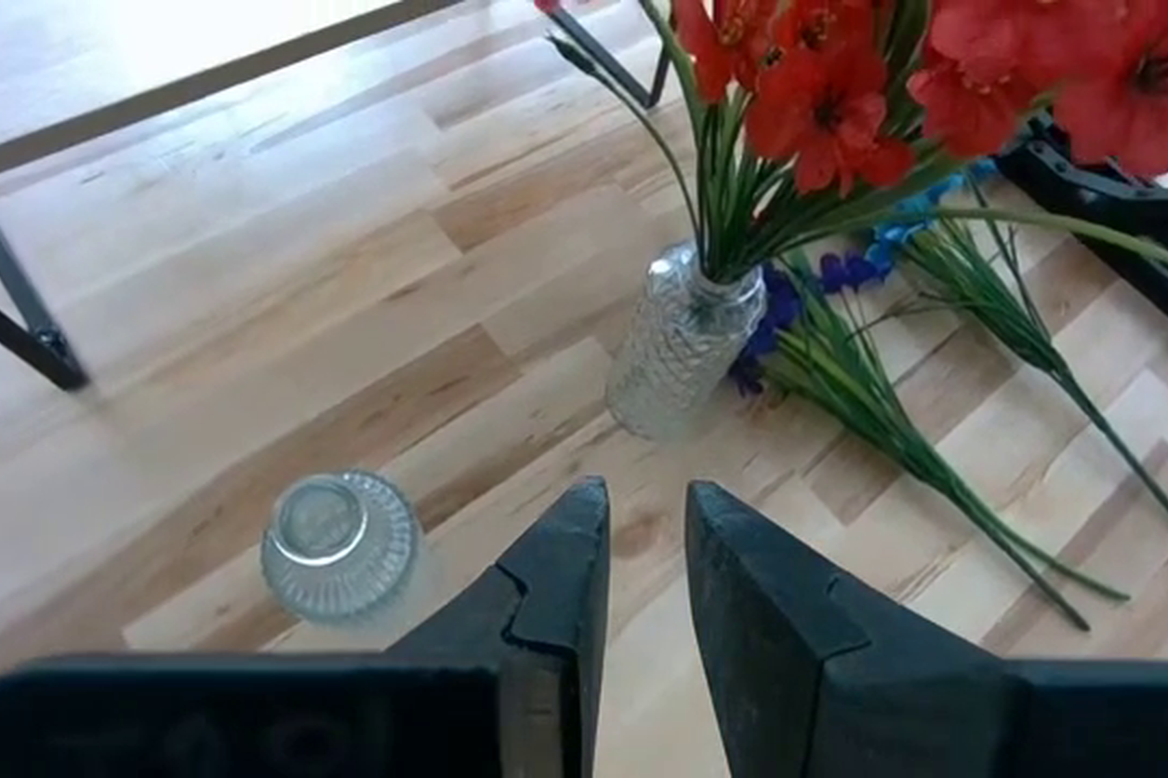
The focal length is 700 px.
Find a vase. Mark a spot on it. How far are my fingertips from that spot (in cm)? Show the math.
Where the fingertips would meet: pixel (655, 517), depth ≈ 11.0 cm
Vase: pixel (684, 344), depth ≈ 29.2 cm
Forward = object depth − fingertip depth = 29.2 − 11.0 = 18.2 cm
Right of the fingertips ≈ 2.9 cm
Down from the fingertips ≈ -4.0 cm
Distance = √(forward² + right² + down²) = √(18.2² + 2.9² + (-4.0)²) = 18.9 cm
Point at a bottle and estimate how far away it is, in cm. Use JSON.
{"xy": [336, 547], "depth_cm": 24.9}
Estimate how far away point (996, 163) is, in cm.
52.2
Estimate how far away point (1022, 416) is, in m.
0.433
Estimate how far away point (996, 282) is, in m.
0.440
